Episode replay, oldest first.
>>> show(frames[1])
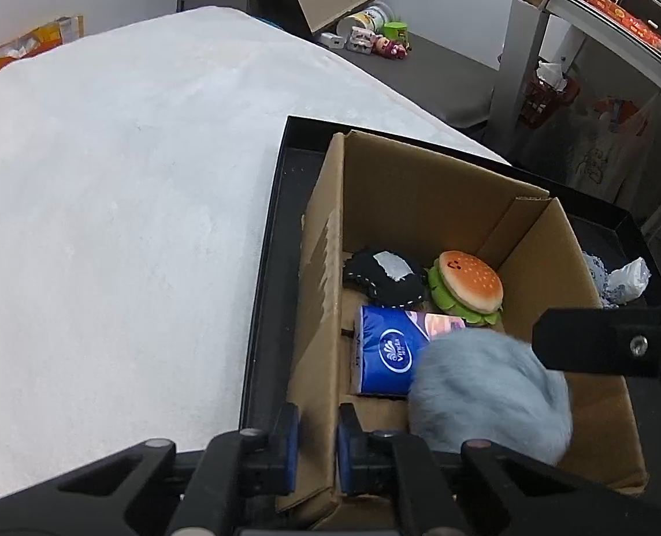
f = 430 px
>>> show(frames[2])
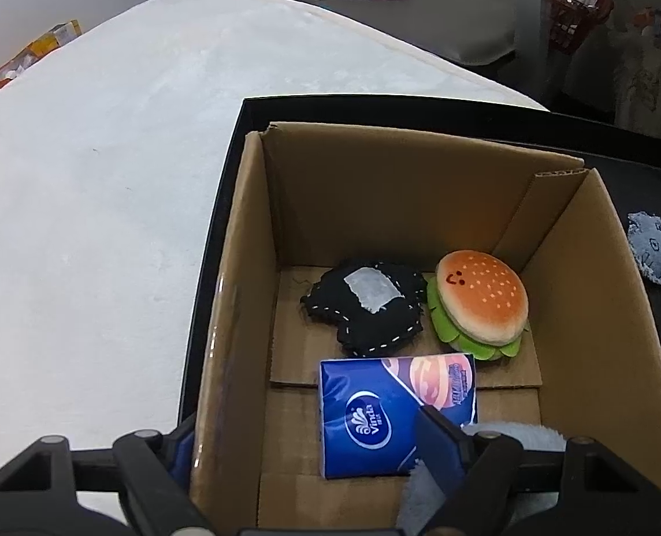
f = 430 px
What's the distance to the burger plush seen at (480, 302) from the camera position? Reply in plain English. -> The distance between the lens and the burger plush seen at (480, 302) is 193 mm.
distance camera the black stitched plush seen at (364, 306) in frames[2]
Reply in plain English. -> The black stitched plush seen at (364, 306) in frames[2] is at a depth of 203 mm.
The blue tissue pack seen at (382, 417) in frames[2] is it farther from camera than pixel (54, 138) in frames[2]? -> Nope.
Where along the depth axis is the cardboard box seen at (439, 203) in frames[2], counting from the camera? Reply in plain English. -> The distance between the lens and the cardboard box seen at (439, 203) in frames[2] is 197 mm.
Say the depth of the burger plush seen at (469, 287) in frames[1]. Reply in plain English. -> The distance from the camera to the burger plush seen at (469, 287) in frames[1] comes out to 266 mm.
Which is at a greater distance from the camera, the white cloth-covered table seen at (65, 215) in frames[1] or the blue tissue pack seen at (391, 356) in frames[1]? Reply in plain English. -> Between the blue tissue pack seen at (391, 356) in frames[1] and the white cloth-covered table seen at (65, 215) in frames[1], the one that lies farther from the camera is the white cloth-covered table.
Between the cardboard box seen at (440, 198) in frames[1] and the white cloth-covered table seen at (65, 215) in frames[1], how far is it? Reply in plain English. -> Straight-line distance, the white cloth-covered table seen at (65, 215) in frames[1] to the cardboard box seen at (440, 198) in frames[1]: 273 mm.
